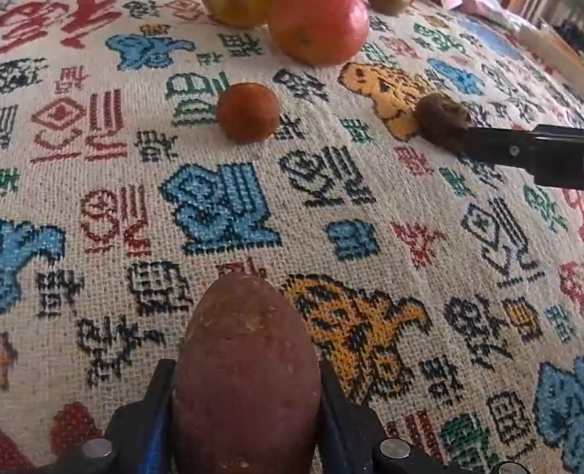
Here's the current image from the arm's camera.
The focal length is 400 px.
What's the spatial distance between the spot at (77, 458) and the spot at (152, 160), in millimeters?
143 millimeters

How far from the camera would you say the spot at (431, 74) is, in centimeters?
31.0 centimeters

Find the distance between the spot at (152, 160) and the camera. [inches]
7.1 inches

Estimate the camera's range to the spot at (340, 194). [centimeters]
19.1 centimeters

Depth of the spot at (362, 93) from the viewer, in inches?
10.0 inches

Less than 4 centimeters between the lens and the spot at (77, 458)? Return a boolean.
False

